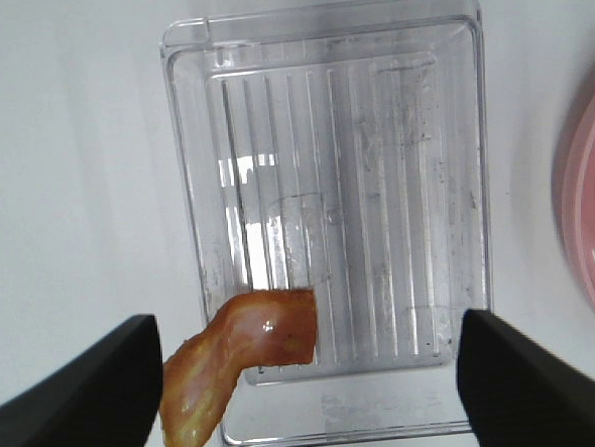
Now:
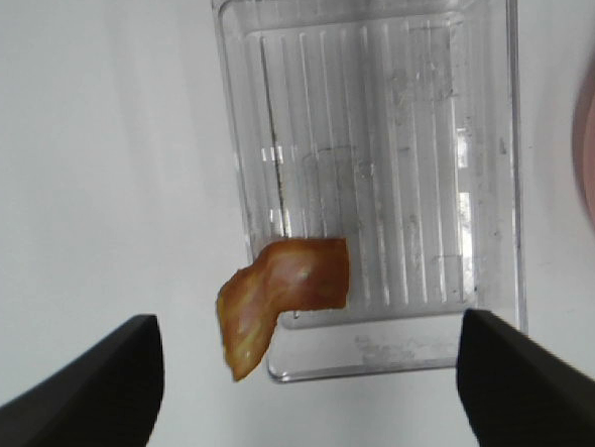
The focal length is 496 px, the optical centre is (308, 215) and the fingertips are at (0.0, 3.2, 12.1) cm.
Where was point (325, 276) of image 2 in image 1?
[291, 330]
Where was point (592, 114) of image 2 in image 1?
[572, 154]
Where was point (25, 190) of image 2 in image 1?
out of view
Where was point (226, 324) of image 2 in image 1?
[166, 407]
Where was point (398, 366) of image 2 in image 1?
[362, 435]
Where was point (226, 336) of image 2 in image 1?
[166, 420]
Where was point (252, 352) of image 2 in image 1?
[200, 429]
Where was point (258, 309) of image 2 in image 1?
[210, 378]
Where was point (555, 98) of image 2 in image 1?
[532, 141]
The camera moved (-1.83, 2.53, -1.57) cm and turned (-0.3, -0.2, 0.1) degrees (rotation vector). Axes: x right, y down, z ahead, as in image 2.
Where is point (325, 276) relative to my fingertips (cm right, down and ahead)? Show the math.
Match in image 1: (291, 330)
Lens distortion: small
With the camera's turn undone = (291, 330) rotated by (0.3, 0.2, -0.1) degrees = (293, 327)
Shift in y = 327 − 276 = 51 px
Pixels from centre = 327 − 215 = 112 px
Depth = (focal length × move down − pixels from centre × move ahead) ÷ shift = (496 × 2.53 − 112 × (-1.57)) ÷ 51 = (1254.88 − (-175.84)) ÷ 51 = 1430.72 ÷ 51 = 28.1 cm
Right of the camera = (x − centre x) × depth ÷ focal length = (325 − 308) × 28.1 ÷ 496 = 1.0 cm
Down from the camera = (y − centre y) × depth ÷ focal length = (276 − 215) × 28.1 ÷ 496 = 3.5 cm
From the fingertips = (right, down, depth) − fingertips = (1.0, 3.5, 28.1) − (0.0, 3.2, 12.1) = (1.0, 0.3, 16.0) cm
Would the fingertips close on that exact spot? no
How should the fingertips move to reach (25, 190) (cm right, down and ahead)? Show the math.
Match in image 1: out of view, so can't triangulate
Depth by eye ≈ 28.0 cm
Right of the camera ≈ -15.8 cm
Down from the camera ≈ -1.4 cm
From the fingertips = (right, down, depth) − fingertips = (-15.8, -1.4, 28.0) − (0.0, 3.2, 12.1) = (-15.8, -4.6, 15.9) cm
Would the fingertips close on that exact spot? no
